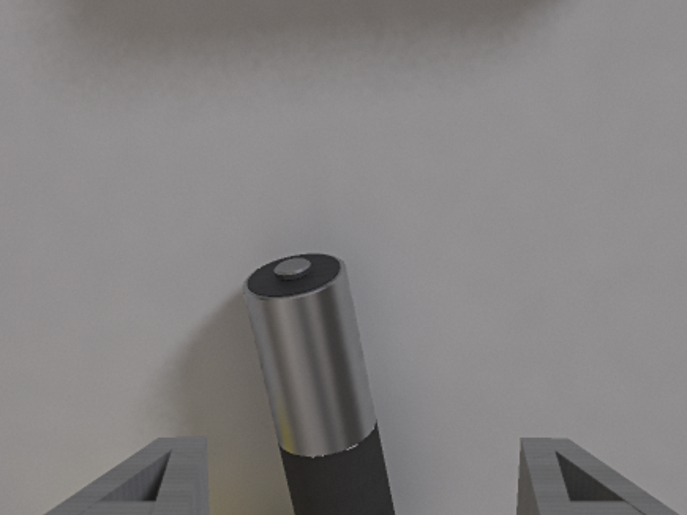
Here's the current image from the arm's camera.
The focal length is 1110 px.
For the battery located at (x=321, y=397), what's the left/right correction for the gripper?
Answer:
Left 0.006 metres.
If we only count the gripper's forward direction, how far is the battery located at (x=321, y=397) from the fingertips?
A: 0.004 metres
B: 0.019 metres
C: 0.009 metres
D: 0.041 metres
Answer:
D
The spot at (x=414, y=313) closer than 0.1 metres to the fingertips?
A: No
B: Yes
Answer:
B
